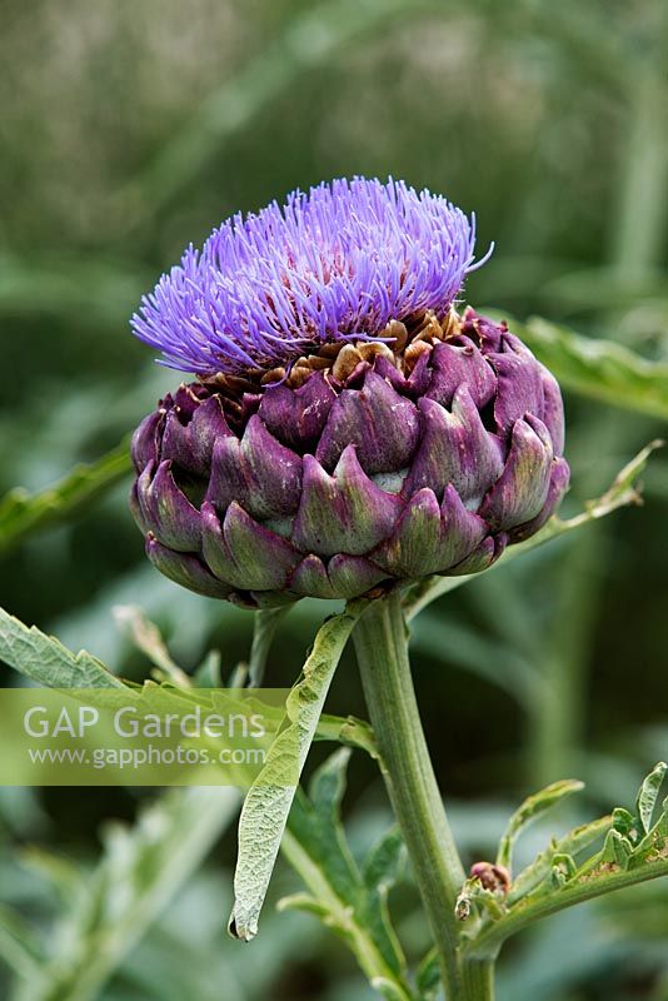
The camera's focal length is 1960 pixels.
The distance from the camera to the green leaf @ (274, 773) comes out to 41.3 centimeters.
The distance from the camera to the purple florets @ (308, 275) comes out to 45.7 centimeters.
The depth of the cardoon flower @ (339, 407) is 44.0 centimeters.
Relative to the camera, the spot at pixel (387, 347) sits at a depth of 45.7 centimeters.
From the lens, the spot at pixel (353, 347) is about 45.3 centimeters away.
